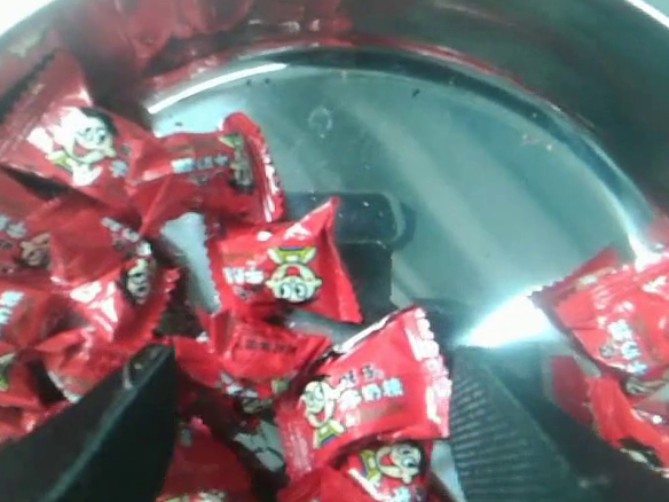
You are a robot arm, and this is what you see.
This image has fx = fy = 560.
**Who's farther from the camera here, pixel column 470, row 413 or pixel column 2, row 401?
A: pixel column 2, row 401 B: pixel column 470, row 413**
A

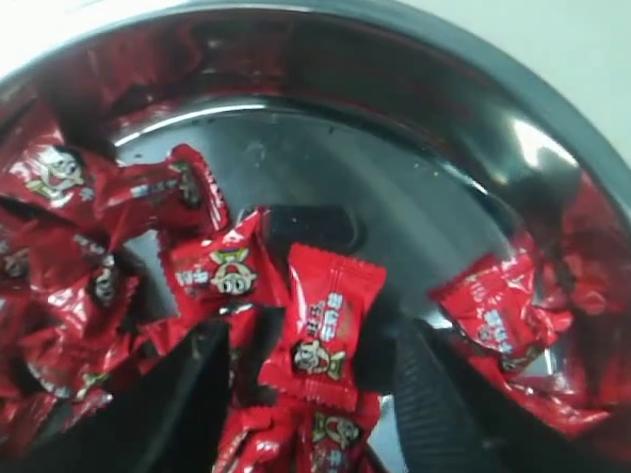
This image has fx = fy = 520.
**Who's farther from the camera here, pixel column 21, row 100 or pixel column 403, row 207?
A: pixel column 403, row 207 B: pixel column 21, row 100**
A

